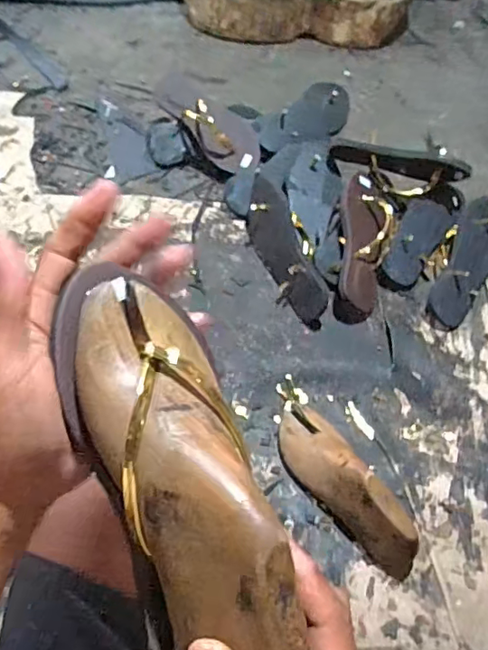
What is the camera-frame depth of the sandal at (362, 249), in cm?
84.8
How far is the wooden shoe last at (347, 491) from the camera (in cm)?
65.9
